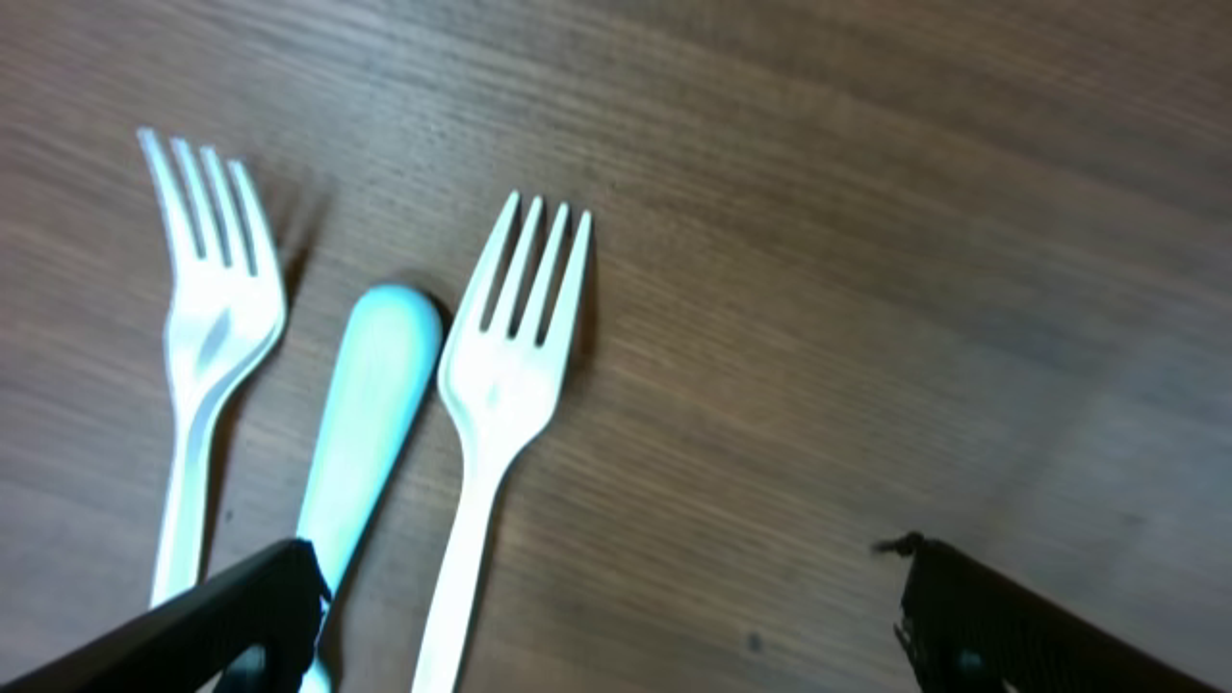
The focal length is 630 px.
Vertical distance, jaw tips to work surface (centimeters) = 6
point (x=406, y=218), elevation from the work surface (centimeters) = 0
